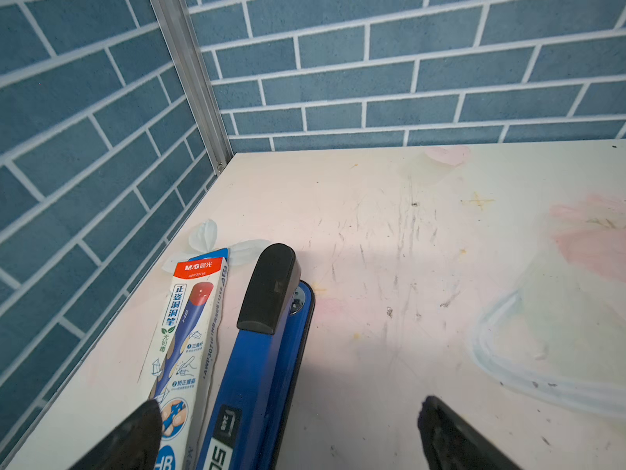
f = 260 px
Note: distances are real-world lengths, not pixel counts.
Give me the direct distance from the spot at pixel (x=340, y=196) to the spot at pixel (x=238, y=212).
13.2 cm
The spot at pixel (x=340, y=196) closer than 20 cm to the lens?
Nope
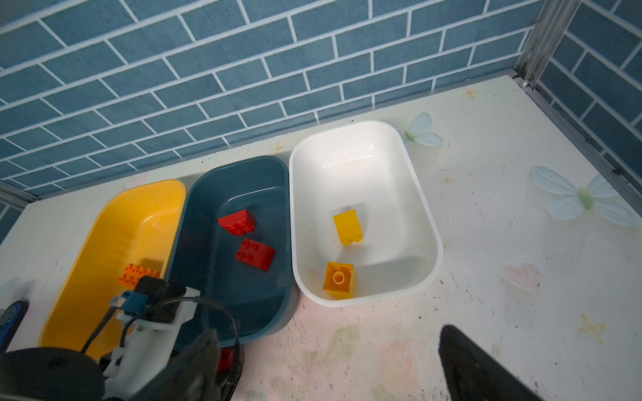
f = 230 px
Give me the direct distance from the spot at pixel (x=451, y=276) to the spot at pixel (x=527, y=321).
8.1 cm
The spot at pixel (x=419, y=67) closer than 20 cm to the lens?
Nope
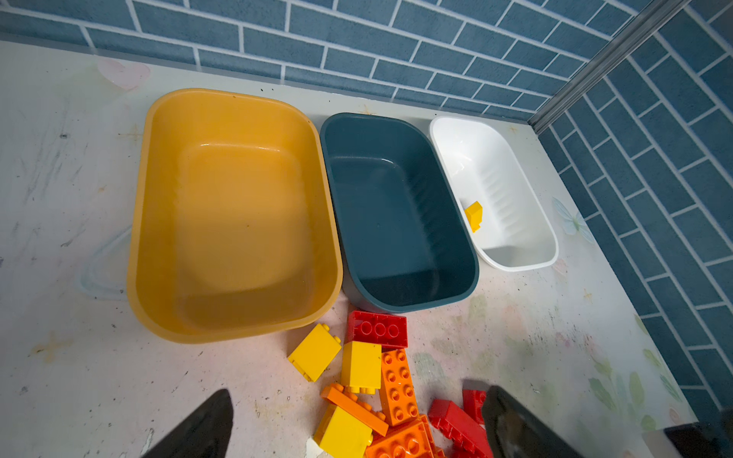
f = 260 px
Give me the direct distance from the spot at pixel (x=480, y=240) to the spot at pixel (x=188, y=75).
48.5 cm
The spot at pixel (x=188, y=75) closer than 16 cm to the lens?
Nope
